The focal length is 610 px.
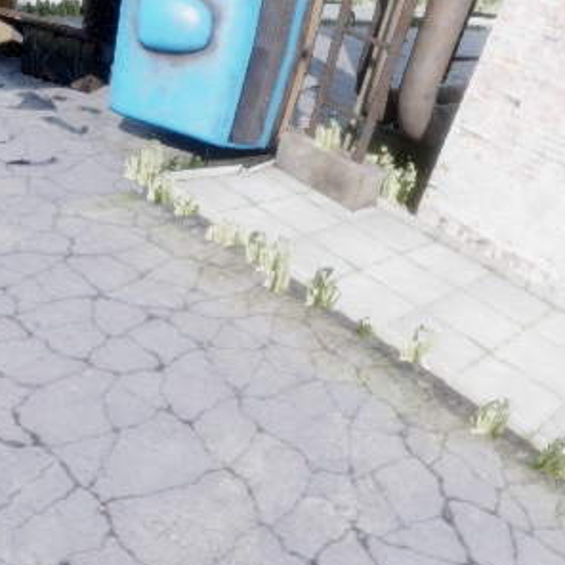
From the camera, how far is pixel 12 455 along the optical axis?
172 inches

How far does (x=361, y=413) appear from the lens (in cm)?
583

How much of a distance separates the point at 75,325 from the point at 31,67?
7736mm

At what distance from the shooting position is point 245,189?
974cm

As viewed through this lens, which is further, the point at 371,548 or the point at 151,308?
the point at 151,308

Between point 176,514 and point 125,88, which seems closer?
point 176,514

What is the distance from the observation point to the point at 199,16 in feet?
28.5

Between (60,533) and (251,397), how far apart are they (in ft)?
7.30

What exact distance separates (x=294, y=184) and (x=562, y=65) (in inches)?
155

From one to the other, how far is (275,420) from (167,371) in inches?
44.8

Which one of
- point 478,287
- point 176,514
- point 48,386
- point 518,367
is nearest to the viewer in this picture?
point 176,514

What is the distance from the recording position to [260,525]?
173 inches

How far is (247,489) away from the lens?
4658mm

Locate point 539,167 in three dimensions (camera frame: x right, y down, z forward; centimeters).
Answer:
(338, -142, 886)

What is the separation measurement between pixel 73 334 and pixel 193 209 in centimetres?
320

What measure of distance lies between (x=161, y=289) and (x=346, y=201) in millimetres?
4165

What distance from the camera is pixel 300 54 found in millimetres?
10568

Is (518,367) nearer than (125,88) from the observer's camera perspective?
Yes

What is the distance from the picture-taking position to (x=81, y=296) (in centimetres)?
634

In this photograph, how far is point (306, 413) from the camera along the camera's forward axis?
5635 mm

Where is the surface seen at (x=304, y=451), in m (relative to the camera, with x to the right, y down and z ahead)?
(0.18, 1.50, 5.19)

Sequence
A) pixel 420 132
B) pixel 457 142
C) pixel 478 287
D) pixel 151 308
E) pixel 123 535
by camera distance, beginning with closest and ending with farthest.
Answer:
1. pixel 123 535
2. pixel 151 308
3. pixel 478 287
4. pixel 457 142
5. pixel 420 132

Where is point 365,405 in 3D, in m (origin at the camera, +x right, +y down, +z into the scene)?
(0.80, 1.24, 5.95)
